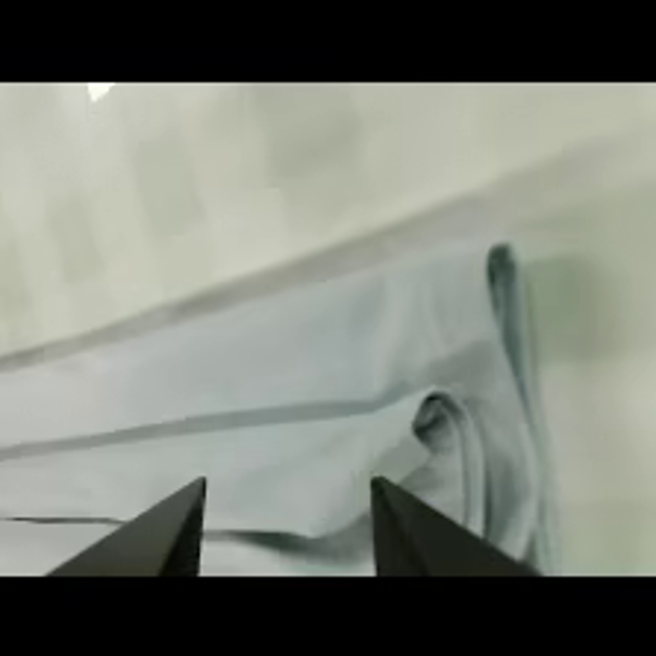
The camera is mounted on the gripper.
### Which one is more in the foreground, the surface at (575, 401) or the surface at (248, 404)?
the surface at (575, 401)

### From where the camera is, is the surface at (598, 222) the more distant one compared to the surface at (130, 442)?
no

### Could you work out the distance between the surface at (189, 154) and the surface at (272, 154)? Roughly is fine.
4 cm

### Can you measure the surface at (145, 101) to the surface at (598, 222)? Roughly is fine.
18 cm

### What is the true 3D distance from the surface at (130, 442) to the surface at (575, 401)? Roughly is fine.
23 cm

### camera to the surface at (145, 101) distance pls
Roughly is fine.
28 cm

